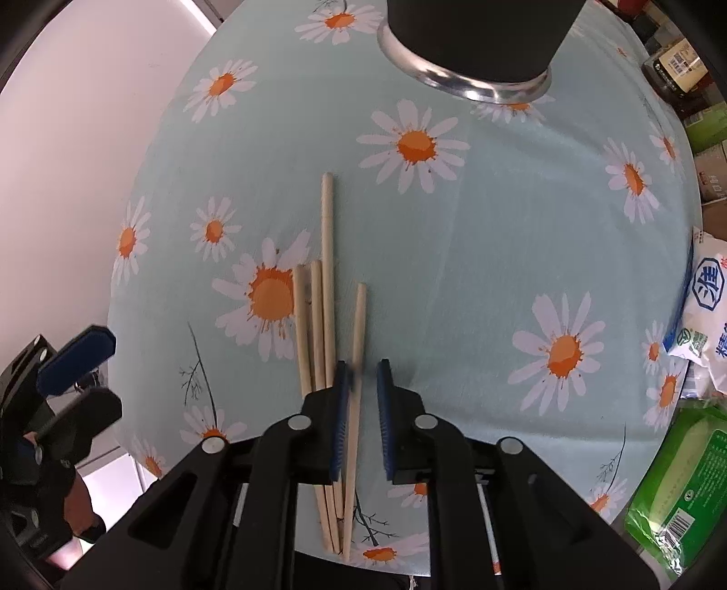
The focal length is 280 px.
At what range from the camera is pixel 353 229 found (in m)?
0.128

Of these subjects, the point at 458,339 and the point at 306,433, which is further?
the point at 458,339

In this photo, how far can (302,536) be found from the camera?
14.0 centimetres

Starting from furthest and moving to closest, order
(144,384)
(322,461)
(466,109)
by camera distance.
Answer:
(144,384)
(466,109)
(322,461)

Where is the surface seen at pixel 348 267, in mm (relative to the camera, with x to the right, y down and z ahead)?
(-6, -16, 129)

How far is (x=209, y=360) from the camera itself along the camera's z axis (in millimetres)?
141

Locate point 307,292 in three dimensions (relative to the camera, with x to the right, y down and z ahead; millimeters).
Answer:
(-25, -4, 132)

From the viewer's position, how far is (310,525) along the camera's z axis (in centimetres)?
13.8

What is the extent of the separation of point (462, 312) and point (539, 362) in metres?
0.052

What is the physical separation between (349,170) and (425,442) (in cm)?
12.1

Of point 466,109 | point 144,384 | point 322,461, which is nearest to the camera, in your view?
point 322,461

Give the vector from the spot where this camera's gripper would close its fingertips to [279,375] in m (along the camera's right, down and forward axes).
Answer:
(-0.043, 0.001, 0.006)

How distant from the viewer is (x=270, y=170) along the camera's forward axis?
132 millimetres

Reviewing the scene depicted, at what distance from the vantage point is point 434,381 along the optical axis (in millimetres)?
126

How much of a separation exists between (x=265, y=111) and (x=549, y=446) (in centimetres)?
26.0

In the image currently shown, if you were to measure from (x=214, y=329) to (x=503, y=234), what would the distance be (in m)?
0.159

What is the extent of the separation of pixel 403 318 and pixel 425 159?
0.079 meters

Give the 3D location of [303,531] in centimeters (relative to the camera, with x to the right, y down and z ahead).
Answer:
(-3.9, 15.7, 14.0)

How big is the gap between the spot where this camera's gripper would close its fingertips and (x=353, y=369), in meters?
0.006

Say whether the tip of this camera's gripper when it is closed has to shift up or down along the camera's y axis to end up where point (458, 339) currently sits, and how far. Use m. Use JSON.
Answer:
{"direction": "up", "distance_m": 0.019}

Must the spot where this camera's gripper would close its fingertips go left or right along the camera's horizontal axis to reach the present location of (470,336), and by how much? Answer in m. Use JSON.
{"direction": "right", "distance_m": 0.050}

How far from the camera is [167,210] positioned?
0.142 metres

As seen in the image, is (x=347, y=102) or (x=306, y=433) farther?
(x=347, y=102)

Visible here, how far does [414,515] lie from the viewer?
0.130 m

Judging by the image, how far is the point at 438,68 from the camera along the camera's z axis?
0.110m

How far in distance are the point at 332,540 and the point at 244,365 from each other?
0.133 meters

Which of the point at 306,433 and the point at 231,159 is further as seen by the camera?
the point at 231,159
